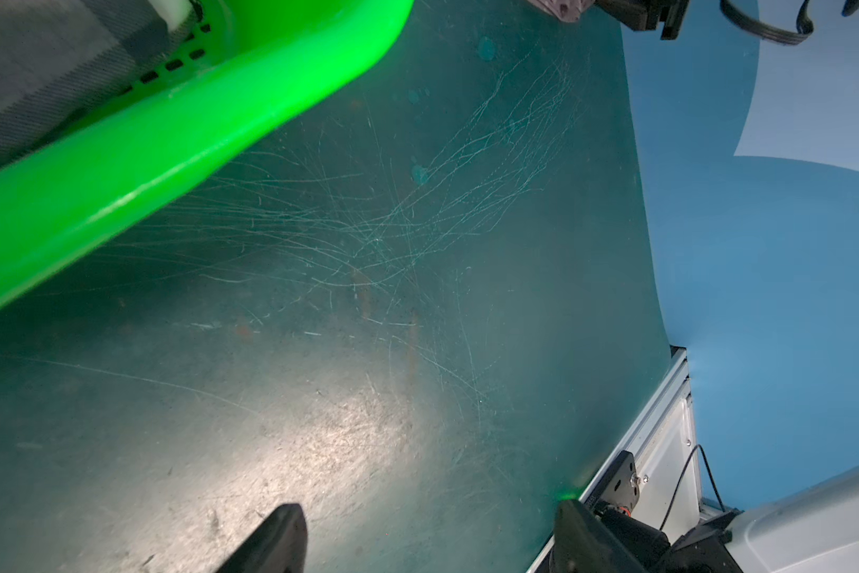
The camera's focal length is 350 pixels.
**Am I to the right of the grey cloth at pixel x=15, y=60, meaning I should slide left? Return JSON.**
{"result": true}

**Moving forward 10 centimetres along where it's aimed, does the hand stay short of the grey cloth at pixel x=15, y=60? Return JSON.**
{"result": false}

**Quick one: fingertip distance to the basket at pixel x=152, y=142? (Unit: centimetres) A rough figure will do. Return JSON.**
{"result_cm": 10}

